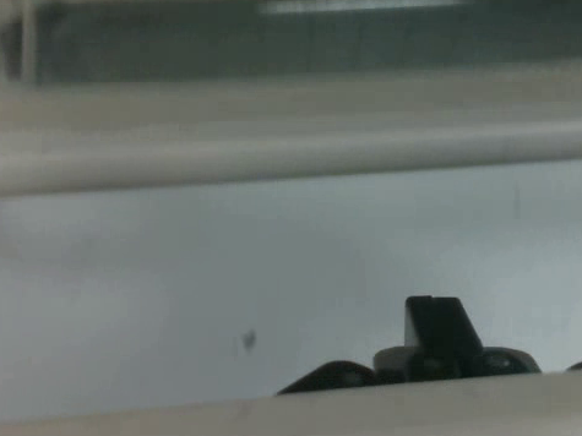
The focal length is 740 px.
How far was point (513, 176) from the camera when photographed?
29.6cm

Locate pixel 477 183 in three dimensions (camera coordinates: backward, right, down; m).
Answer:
(-0.294, 0.074, -0.014)

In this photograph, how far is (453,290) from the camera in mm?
289

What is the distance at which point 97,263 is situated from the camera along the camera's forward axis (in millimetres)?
293

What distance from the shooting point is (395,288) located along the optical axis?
0.290 metres

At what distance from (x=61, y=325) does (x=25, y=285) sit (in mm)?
21

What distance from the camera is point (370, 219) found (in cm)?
29.2

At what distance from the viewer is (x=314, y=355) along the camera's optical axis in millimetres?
289

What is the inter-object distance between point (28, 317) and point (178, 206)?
7.0 cm

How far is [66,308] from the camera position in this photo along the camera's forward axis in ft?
0.955

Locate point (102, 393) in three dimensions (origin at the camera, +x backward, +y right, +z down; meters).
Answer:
(-0.287, -0.071, 0.067)

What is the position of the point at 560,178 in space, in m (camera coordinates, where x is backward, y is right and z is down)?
(-0.296, 0.109, -0.016)

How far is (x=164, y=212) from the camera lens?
293 mm

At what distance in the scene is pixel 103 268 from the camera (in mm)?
292
